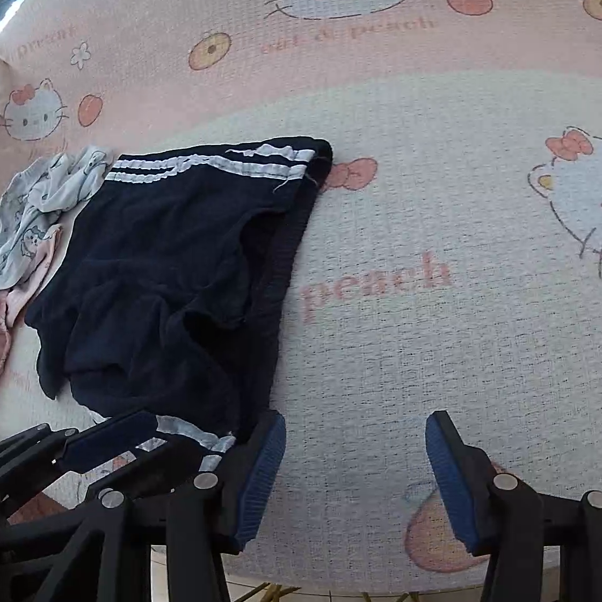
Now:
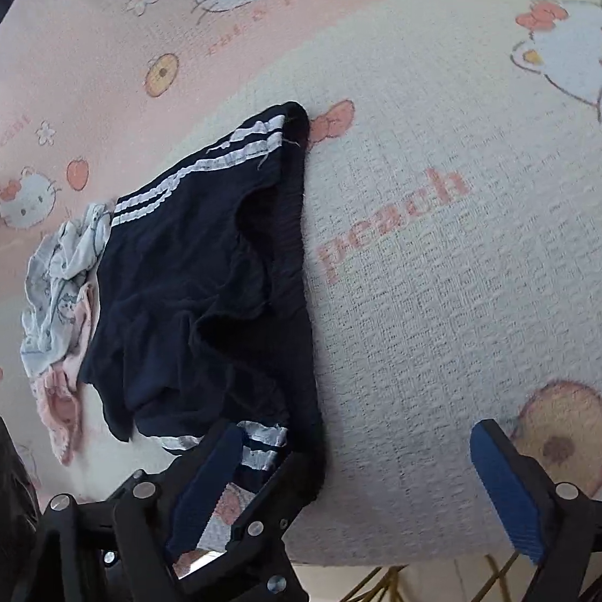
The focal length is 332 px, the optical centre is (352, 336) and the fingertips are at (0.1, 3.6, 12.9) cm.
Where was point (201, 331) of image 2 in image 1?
[186, 324]
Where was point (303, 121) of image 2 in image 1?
[327, 163]
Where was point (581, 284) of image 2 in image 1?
[520, 387]
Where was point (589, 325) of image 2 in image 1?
[518, 421]
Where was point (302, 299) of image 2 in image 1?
[276, 327]
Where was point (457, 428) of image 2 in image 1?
[385, 478]
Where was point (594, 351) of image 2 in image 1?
[516, 442]
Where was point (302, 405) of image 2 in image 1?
[253, 422]
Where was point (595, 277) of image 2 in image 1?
[534, 384]
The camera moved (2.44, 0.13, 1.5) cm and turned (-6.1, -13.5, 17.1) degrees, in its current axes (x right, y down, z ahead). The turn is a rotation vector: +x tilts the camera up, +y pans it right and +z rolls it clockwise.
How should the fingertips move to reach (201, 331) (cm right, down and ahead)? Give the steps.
Same point in image 1: (186, 324)
Lens distortion: too large to triangulate
Estimated depth ~ 17.5 cm
Right of the camera ~ -8.6 cm
Down from the camera ~ -0.3 cm
From the fingertips = (right, down, depth) - fingertips = (-8.6, -0.3, 17.5) - (0.1, 3.6, 12.9) = (-8.7, -3.9, 4.6) cm
Between the fingers? no
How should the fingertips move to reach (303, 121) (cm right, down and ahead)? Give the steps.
Same point in image 1: (327, 163)
Lens distortion: large, but it mostly cancels out here
Without the rotation = (327, 163) rotated by (6.1, 13.5, -17.1) degrees = (347, 122)
Disparity in x = 347 - 303 = 44 px
Pixels from centre = 347 - 352 = -5 px
Depth = (focal length * move right - pixels from centre * move ahead) / disparity = (332 * 2.44 - (-5) * 1.5) / 44 = (810.08 - (-7.5)) / 44 = 817.58 / 44 = 18.6 cm
Right of the camera ~ -3.2 cm
Down from the camera ~ -14.4 cm
From the fingertips = (right, down, depth) - fingertips = (-3.2, -14.4, 18.6) - (0.1, 3.6, 12.9) = (-3.3, -18.0, 5.7) cm
Between the fingers? no
